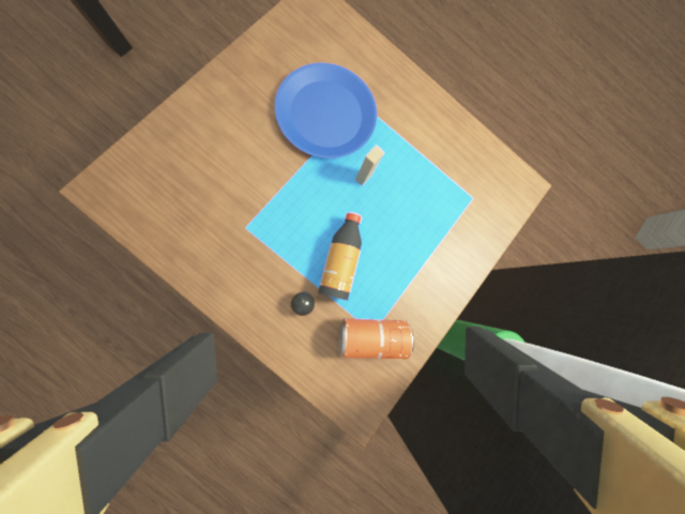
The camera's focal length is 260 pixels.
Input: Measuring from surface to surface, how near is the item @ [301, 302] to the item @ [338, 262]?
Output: 1.1 cm.
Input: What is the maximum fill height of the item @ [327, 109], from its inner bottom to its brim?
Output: 1.2 cm.
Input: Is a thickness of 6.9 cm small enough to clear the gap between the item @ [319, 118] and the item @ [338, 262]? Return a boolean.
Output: True
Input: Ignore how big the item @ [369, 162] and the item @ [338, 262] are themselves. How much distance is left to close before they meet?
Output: 7.2 cm.
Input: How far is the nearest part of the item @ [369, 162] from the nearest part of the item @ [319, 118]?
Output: 3.6 cm.
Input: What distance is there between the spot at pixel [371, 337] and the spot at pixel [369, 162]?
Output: 29.2 cm.
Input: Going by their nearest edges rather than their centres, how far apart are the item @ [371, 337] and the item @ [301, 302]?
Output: 5.3 cm.
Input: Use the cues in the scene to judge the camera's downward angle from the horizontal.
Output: 80 deg.
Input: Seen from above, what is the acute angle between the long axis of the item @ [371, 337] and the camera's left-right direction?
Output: 3 deg.
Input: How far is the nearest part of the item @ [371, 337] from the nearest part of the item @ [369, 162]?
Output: 25.9 cm.
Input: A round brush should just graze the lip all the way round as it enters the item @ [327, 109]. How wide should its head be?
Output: 19.4 cm.
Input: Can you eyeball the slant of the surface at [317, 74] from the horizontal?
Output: 26 deg.
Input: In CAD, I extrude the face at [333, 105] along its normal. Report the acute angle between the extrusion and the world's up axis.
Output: 0 deg.
